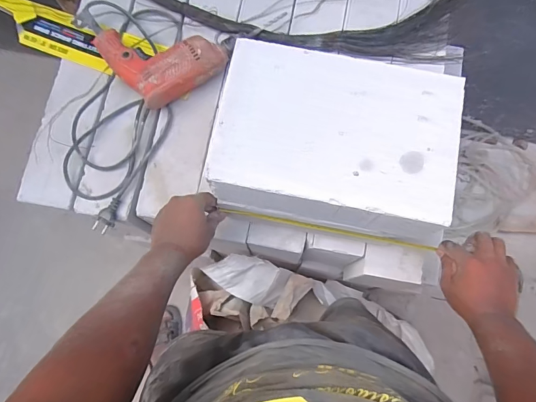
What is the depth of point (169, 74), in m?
0.638
